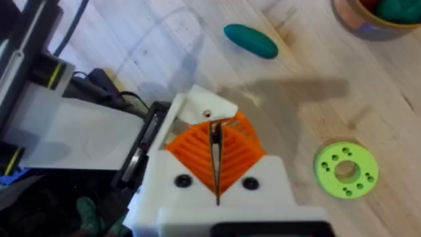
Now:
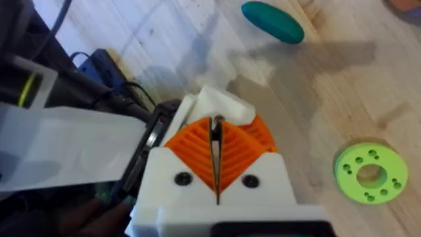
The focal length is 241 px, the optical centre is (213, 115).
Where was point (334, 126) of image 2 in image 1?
[311, 129]
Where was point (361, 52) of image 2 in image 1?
[327, 63]
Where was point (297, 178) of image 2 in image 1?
hidden
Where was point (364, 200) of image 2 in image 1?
[343, 195]
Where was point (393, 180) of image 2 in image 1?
[366, 174]
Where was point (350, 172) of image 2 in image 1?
[328, 169]
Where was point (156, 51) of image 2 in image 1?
[150, 69]
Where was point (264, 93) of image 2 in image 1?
[247, 103]
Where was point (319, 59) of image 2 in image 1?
[292, 71]
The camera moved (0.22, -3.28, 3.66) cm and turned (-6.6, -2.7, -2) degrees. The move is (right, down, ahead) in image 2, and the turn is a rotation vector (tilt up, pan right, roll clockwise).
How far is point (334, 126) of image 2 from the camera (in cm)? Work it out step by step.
Same point in image 1: (311, 129)
Lens distortion: small
Corrected for the turn = (311, 129) rotated by (6.6, 2.7, 2) degrees = (324, 105)
Disparity in y = 105 - 126 = -21 px
Pixels from centre = 105 - 115 = -10 px
Depth = (focal length * move down - pixels from centre * move ahead) / disparity = (241 * (-3.28) - (-10) * 3.66) / (-21) = (-790.48 - (-36.6)) / (-21) = -753.88 / (-21) = 35.9 cm
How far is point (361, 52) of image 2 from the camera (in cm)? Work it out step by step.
Same point in image 1: (327, 63)
Lens distortion: small
Corrected for the turn = (327, 63) rotated by (6.6, 2.7, 2) degrees = (348, 36)
Disparity in y = 36 - 52 = -16 px
Pixels from centre = 36 - 115 = -79 px
Depth = (focal length * move down - pixels from centre * move ahead) / disparity = (241 * (-3.28) - (-79) * 3.66) / (-16) = (-790.48 - (-289.14)) / (-16) = -501.34 / (-16) = 31.3 cm
